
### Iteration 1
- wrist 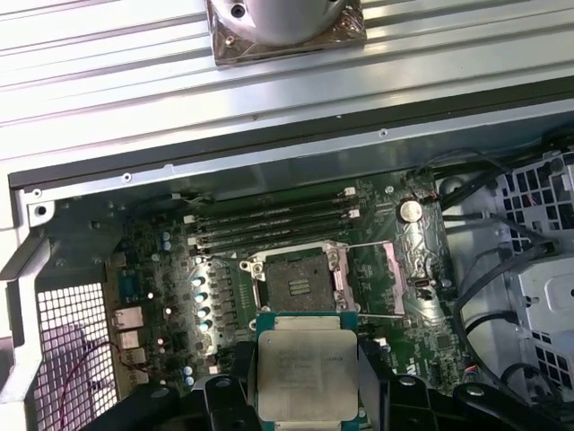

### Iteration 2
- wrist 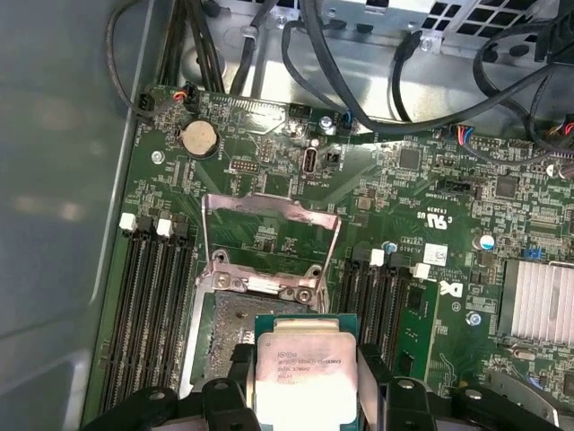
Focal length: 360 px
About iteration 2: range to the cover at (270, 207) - 20.6cm

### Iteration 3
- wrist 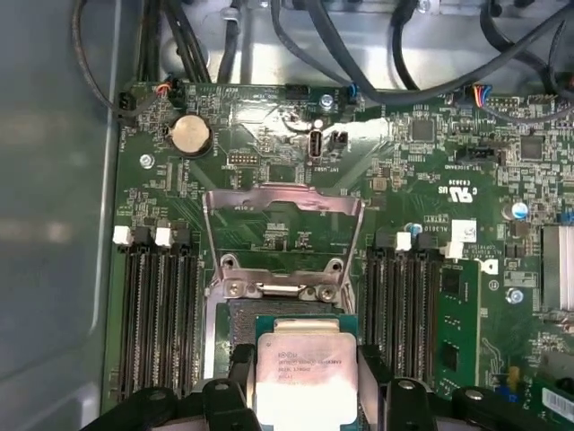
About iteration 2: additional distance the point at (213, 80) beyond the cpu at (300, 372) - 7.2cm
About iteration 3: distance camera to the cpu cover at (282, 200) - 18.7cm

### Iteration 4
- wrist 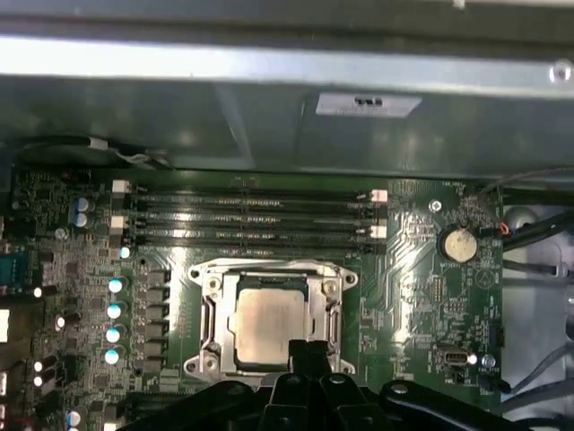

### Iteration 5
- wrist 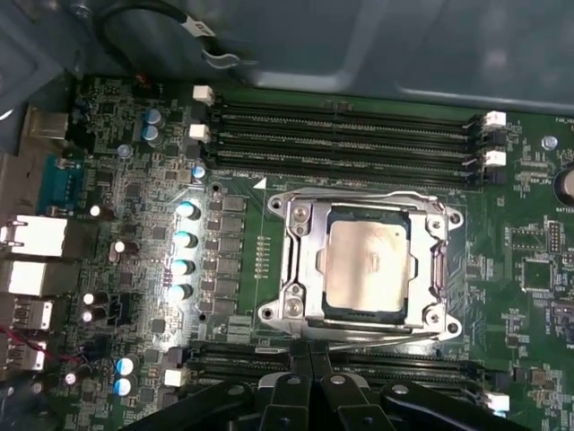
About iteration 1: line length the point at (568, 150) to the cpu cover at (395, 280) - 16.6cm
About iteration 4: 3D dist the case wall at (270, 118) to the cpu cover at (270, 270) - 11.1cm
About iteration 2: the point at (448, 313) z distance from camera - 20.2cm
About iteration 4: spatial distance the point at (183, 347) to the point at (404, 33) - 20.0cm
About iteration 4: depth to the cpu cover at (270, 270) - 21.3cm
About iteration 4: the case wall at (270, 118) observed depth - 12.4cm
